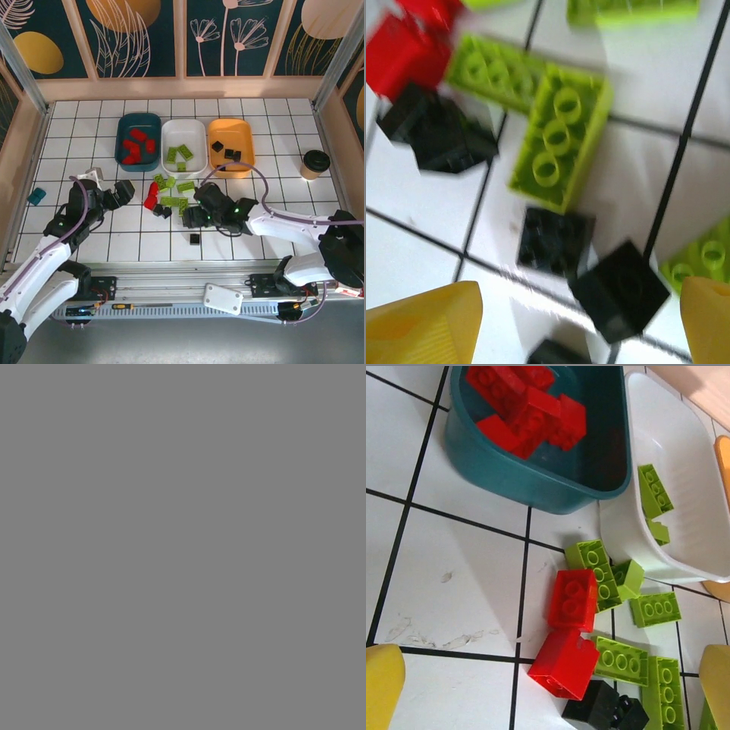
What 3D move, in the hand's own frame, puts the fingertips on the long lime brick @ (558,136) in metres? 0.009 meters to the left, 0.028 meters up, 0.072 meters forward
Tell me how much farther the gripper must advance to line up with the black brick @ (620,292). Use metres. 0.022 meters
Tell me which way, left or right, the TCP should go for the black brick @ (620,292). right
